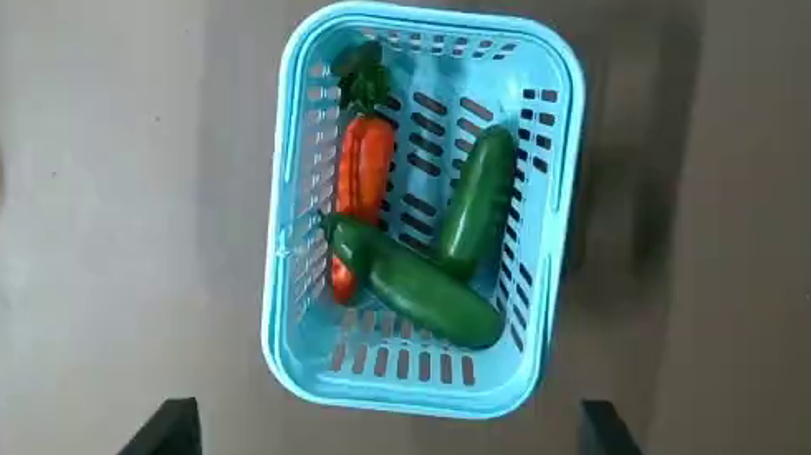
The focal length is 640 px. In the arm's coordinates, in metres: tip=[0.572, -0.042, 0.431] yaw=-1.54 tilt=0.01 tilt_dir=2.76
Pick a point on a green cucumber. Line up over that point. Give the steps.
Green cucumber: pixel (472, 224)
Where the gripper would land: (423, 181)
Error right in the picture ≈ 0.041 m
Error up in the picture ≈ -0.030 m
Picture right, in the arm's axes = (cos(yaw), sin(yaw)) = (cos(-1.54), sin(-1.54)) = (0.031, -1.000)
Picture up, in the arm's axes = (-sin(yaw), cos(yaw)) = (1.000, 0.031)
Move = error right * picture right + error up * picture up = 0.041 * (0.031, -1.000) + (-0.030) * (1.000, 0.031) = (-0.029, -0.042) m
New position = tip + move = (0.572, -0.042) + (-0.029, -0.042) = (0.543, -0.084) m
Distance to move = sqrt((-0.029)^2 + (-0.042)^2) = 0.051 m
Lined up before the move (within 0.02 m)? 0.051 >= 0.02, so no
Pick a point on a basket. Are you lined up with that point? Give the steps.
Basket: pixel (469, 71)
Where the gripper would land: (423, 181)
Error right in the picture ≈ 0.041 m
Error up in the picture ≈ 0.097 m
Picture right, in the arm's axes = (cos(yaw), sin(yaw)) = (cos(-1.54), sin(-1.54)) = (0.031, -1.000)
Picture up, in the arm's axes = (-sin(yaw), cos(yaw)) = (1.000, 0.031)
Move = error right * picture right + error up * picture up = 0.041 * (0.031, -1.000) + 0.097 * (1.000, 0.031) = (0.098, -0.038) m
New position = tip + move = (0.572, -0.042) + (0.098, -0.038) = (0.670, -0.080) m
Distance to move = sqrt(0.098^2 + (-0.038)^2) = 0.105 m
Lined up (within 0.02 m)? 0.105 >= 0.02, so no
